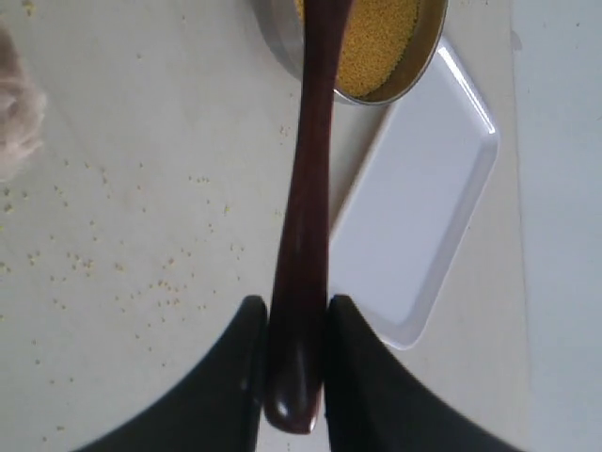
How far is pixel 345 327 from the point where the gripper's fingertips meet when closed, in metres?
0.025

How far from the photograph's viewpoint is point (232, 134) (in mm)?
297

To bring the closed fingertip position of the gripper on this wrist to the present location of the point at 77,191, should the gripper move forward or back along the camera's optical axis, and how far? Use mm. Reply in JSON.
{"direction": "forward", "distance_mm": 121}

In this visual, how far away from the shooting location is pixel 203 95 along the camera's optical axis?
0.912 ft

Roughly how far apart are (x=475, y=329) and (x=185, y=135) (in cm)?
47.7

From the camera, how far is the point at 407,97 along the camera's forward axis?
0.408m

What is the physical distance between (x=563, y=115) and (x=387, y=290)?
0.283 m

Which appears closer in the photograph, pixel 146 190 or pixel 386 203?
pixel 146 190

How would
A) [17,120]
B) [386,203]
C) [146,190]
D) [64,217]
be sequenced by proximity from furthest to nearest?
[386,203], [146,190], [64,217], [17,120]

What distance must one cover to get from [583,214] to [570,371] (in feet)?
0.905

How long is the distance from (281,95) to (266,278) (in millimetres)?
131

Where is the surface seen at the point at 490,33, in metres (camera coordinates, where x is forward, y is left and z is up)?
(0.482, -0.197, 0.178)

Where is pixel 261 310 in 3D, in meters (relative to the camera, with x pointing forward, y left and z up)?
(0.105, 0.009, -0.024)

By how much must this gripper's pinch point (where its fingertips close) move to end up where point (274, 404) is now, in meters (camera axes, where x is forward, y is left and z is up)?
(-0.016, 0.005, -0.012)

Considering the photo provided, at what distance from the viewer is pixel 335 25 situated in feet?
0.367

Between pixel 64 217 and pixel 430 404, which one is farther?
pixel 64 217

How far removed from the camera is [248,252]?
0.325m

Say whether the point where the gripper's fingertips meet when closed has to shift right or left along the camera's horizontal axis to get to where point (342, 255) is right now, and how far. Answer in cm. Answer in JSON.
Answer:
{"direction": "right", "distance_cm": 3.7}

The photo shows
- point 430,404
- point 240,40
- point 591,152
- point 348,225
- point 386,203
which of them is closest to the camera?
point 430,404

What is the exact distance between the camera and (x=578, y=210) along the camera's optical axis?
55.9 centimetres

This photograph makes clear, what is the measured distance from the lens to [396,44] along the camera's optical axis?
316 mm

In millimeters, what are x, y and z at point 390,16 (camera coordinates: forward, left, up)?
(311, -61, 127)

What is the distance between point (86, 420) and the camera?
0.268 m

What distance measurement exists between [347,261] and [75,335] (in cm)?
21.8

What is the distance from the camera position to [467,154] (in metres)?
0.498

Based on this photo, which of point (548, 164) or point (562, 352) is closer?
point (548, 164)

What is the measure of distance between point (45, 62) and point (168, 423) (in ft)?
0.687
